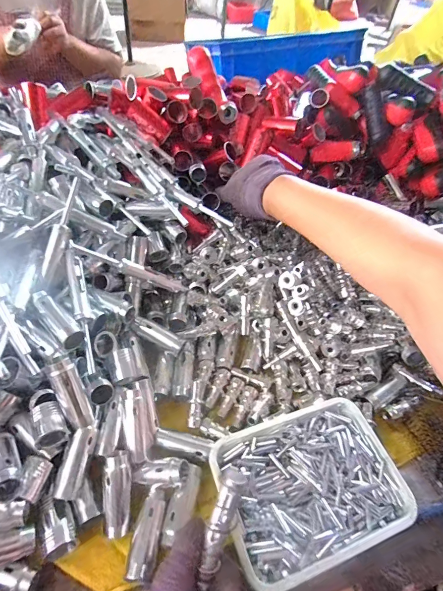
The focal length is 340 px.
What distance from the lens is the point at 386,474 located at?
334 millimetres

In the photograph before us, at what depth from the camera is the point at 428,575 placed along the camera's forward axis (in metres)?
0.318

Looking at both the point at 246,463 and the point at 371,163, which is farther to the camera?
the point at 371,163

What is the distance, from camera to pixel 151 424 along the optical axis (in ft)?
1.192

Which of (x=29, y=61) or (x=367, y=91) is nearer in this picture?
(x=367, y=91)

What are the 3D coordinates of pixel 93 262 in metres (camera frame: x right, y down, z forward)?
(-0.151, -0.039, 0.395)

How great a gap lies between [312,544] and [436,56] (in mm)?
1326

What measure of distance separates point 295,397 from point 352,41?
2.804 feet

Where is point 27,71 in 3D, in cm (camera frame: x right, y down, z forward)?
(-57.6, -66.4, 99.4)

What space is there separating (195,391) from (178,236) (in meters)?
0.207

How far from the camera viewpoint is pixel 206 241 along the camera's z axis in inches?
19.33

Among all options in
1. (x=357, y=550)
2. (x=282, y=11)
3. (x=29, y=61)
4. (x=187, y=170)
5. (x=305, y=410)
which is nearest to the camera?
(x=357, y=550)

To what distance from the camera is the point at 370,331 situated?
45.0cm

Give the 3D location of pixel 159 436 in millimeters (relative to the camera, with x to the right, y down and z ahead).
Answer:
(-66, 151, 360)

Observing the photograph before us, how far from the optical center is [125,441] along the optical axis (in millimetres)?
335

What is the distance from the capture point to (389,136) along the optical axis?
61.6cm

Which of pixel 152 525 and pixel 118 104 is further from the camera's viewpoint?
pixel 118 104

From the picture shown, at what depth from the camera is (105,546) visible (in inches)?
12.06

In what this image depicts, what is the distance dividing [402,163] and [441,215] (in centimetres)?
12.6

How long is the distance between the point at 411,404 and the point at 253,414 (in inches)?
7.96

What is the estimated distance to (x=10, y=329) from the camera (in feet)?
0.985

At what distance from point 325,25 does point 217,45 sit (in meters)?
0.801

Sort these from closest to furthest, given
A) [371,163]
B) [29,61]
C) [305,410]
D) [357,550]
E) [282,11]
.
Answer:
[357,550] → [305,410] → [371,163] → [29,61] → [282,11]
